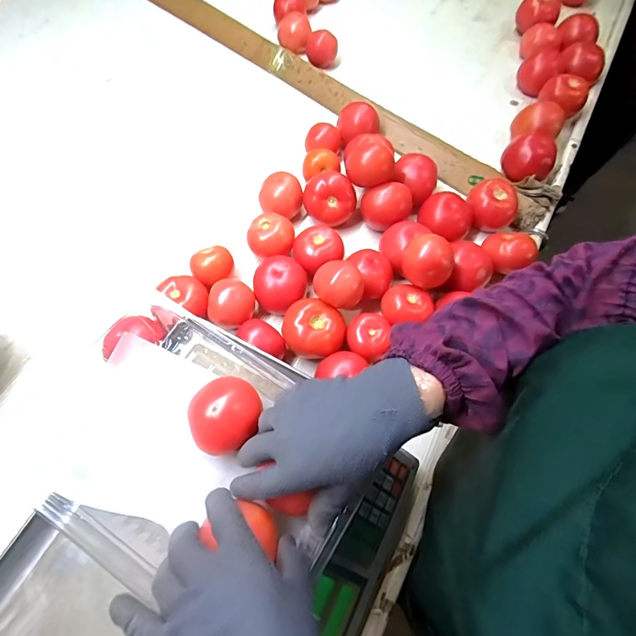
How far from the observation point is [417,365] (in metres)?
0.28

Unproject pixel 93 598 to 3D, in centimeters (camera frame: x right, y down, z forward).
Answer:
(-18.8, 23.5, 32.1)

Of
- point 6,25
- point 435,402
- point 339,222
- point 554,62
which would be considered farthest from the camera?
point 6,25

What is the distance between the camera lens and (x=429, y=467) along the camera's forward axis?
1.537 ft

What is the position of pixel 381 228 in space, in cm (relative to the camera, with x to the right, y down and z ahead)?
(10.0, -14.2, 60.6)

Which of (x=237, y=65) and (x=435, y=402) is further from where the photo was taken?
(x=237, y=65)

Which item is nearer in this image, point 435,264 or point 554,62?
point 435,264

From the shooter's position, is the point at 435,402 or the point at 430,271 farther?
the point at 430,271

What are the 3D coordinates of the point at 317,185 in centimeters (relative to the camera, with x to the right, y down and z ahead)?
(0.0, -19.6, 56.9)

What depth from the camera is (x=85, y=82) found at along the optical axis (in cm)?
73.6

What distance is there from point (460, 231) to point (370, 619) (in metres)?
0.51

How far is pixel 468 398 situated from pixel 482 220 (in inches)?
16.35

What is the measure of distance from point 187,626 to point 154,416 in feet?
0.66

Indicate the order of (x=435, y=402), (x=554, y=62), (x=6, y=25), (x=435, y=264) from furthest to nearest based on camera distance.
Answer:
(x=6, y=25) → (x=554, y=62) → (x=435, y=264) → (x=435, y=402)

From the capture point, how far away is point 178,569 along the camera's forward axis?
0.807 feet

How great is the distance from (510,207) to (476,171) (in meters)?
0.11

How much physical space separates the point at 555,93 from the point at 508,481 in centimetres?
76.6

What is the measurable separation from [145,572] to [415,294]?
0.41 meters

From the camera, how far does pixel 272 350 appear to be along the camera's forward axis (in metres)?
0.49

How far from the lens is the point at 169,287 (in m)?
0.50

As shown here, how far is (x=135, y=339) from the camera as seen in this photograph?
371 mm

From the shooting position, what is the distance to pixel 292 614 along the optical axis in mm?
233

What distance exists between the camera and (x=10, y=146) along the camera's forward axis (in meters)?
0.71
